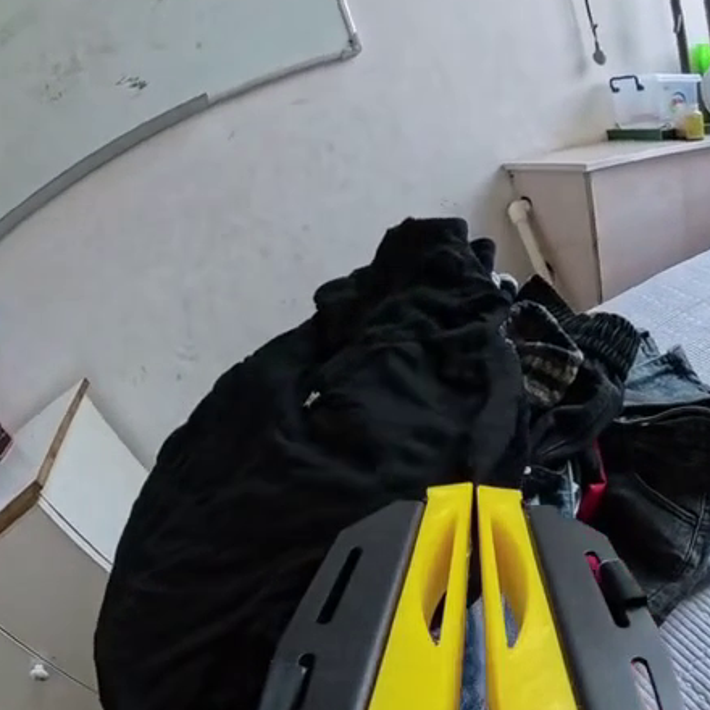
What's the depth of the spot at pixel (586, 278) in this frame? 1.135 meters
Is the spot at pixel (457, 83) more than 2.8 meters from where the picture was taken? no
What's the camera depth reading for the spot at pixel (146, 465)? 1.284 meters
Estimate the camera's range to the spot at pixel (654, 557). 0.318 meters
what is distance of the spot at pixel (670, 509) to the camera 0.340 meters
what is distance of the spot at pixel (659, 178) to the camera 1.048 meters
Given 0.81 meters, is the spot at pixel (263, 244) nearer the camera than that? no
